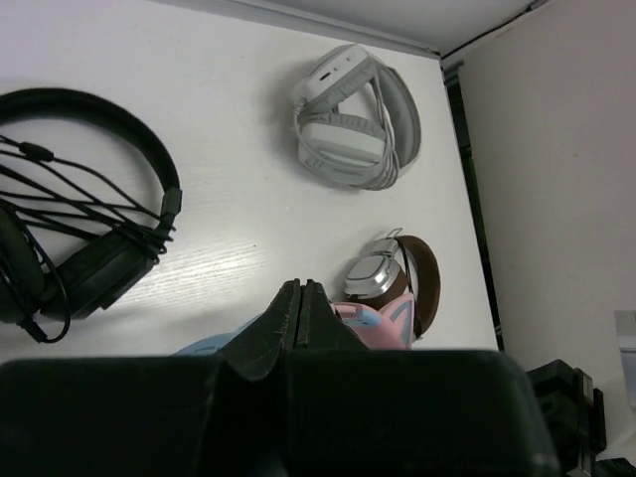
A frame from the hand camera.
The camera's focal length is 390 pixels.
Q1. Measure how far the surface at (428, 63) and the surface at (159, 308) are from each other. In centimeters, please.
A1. Roughly 61.3 centimetres.

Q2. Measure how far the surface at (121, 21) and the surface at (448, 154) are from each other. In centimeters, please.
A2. Roughly 53.6 centimetres.

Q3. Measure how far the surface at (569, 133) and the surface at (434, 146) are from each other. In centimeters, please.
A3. Roughly 26.3 centimetres.

